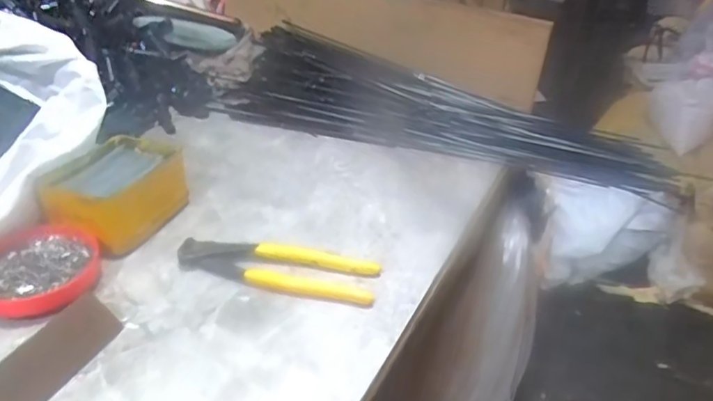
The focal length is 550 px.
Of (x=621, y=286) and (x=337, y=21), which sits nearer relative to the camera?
(x=337, y=21)

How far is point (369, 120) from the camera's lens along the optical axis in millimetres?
732

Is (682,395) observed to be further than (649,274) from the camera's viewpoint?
No

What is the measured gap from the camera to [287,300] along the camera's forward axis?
0.433 meters

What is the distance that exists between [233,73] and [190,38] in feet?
0.338

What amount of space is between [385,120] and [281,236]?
28.4 cm

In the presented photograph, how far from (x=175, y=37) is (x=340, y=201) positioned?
42.8cm

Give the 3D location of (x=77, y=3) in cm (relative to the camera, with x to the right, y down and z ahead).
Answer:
(-39.1, -27.7, 77.8)

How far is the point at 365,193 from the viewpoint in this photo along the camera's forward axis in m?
0.582

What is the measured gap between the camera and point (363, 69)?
78.7 cm

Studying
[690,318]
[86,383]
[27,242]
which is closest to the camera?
[86,383]

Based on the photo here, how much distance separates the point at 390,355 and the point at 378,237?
0.145 meters

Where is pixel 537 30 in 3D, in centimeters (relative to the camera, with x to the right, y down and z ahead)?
(22.6, -21.3, 69.4)

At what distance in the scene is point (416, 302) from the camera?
1.446ft

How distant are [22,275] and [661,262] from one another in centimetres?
172.9

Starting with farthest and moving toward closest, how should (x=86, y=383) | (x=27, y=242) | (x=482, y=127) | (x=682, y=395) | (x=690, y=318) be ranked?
(x=690, y=318) → (x=682, y=395) → (x=482, y=127) → (x=27, y=242) → (x=86, y=383)

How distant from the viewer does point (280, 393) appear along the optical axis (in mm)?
360

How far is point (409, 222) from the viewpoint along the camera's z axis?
0.542 m

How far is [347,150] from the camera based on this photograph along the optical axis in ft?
2.203

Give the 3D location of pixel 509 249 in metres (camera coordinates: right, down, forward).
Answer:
(0.212, 0.068, 0.768)

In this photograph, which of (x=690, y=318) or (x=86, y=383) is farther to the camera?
(x=690, y=318)

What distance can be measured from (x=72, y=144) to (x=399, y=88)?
1.414ft

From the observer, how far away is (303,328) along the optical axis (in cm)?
41.2
